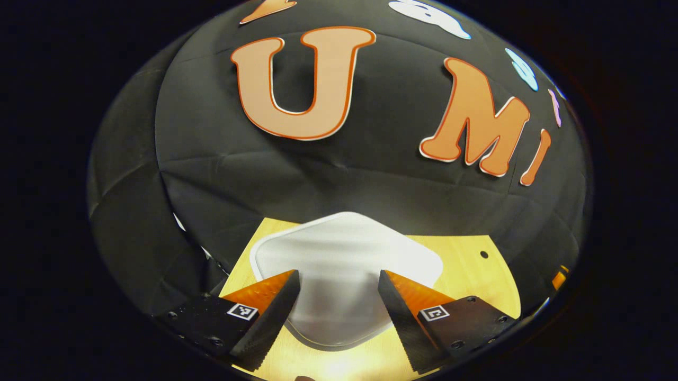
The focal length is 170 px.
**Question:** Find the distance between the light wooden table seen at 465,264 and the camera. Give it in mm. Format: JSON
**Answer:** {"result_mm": 486}

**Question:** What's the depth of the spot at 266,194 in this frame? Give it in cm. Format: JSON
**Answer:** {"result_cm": 51.4}

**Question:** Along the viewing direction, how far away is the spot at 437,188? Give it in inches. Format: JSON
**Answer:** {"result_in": 17.2}

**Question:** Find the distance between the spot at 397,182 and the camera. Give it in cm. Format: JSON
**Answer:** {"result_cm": 43.3}

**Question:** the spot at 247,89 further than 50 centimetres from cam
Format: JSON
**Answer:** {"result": false}

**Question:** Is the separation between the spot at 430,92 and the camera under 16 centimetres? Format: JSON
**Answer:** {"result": false}

